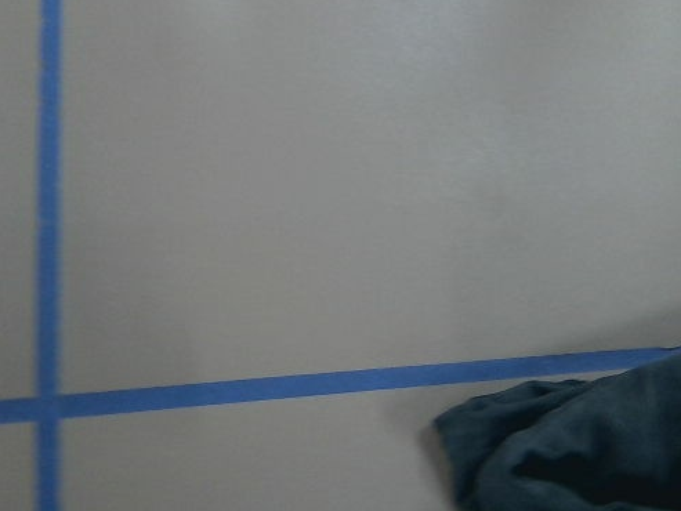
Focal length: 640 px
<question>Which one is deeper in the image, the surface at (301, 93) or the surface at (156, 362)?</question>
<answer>the surface at (301, 93)</answer>
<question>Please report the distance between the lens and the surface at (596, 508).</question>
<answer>27.1 cm</answer>
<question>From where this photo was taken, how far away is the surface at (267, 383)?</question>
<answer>29.3 cm</answer>
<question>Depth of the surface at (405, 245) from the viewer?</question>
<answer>32.7 cm</answer>
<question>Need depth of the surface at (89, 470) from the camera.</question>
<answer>27.0 cm</answer>
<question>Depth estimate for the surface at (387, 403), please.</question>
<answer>30.1 cm</answer>
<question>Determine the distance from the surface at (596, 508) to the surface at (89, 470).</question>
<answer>21.5 cm</answer>
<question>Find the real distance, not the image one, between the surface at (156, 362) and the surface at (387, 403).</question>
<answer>10.7 cm</answer>
